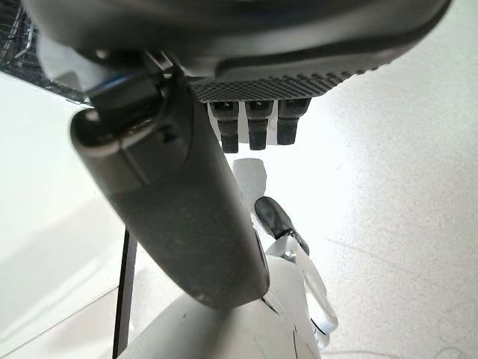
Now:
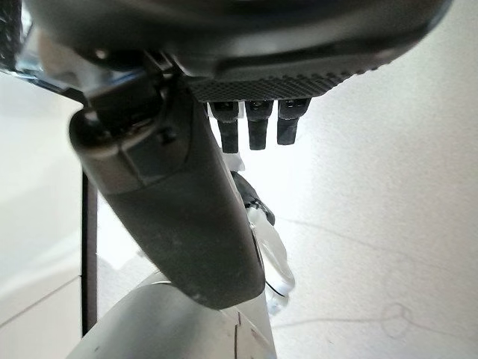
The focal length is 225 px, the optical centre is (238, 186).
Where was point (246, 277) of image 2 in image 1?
on the gripper
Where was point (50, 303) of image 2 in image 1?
[91, 313]
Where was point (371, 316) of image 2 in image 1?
out of view
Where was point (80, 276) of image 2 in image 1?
[118, 288]
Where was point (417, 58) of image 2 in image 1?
[475, 90]
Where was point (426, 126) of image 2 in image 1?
out of view
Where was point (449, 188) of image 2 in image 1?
out of view
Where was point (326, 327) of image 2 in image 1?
out of view
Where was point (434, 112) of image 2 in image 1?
out of view
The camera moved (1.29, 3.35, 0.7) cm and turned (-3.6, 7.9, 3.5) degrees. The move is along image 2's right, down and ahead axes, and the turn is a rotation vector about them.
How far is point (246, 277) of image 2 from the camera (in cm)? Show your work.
Same point in image 1: it moves with the camera, so can't triangulate
Depth by eye ≈ 9.0 cm
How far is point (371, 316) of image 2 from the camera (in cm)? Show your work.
Same point in image 1: out of view, so can't triangulate
Depth by eye ≈ 68.3 cm
